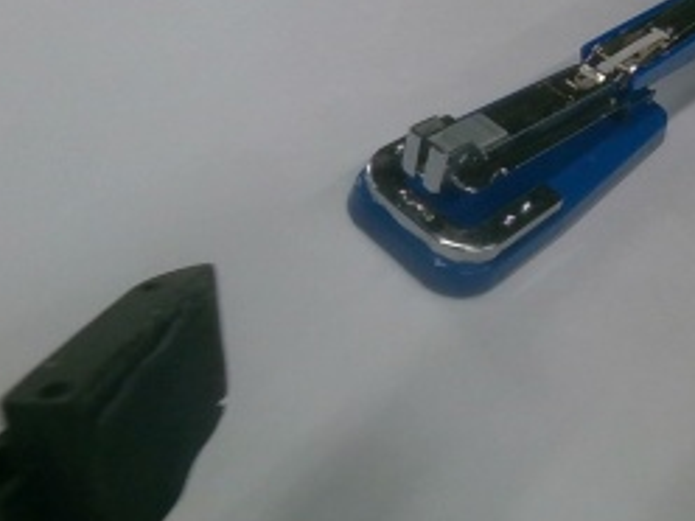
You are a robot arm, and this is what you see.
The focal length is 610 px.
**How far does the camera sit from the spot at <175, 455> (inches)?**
3.2 in

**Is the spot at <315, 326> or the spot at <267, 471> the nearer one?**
The spot at <267, 471>

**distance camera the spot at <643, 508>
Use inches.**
5.7 in

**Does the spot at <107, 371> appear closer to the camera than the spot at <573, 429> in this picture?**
Yes

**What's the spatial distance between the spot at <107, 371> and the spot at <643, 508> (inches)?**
5.2 in

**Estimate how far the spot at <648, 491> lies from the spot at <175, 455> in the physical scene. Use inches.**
4.8 in

